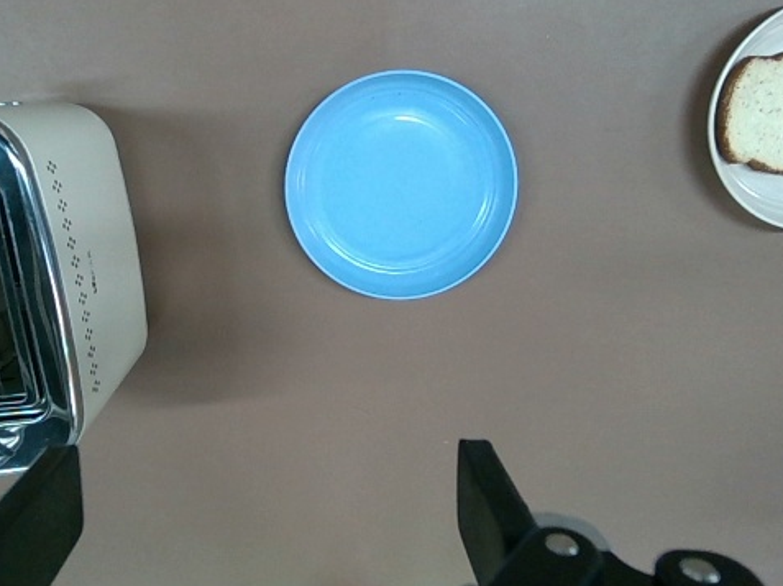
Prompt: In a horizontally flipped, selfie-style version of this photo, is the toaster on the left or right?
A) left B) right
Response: B)

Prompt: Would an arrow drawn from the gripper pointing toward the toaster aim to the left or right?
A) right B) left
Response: B)

